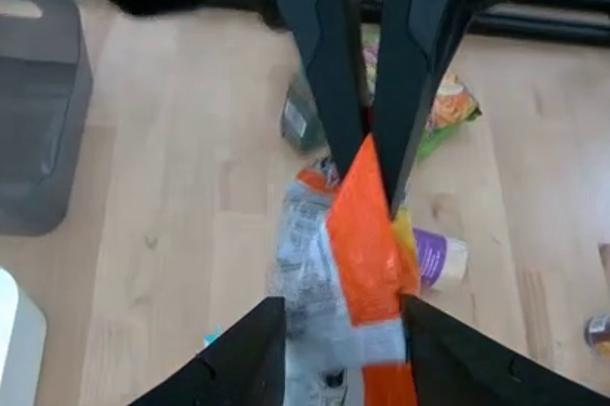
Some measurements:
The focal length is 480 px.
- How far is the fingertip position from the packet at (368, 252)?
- About 16 mm
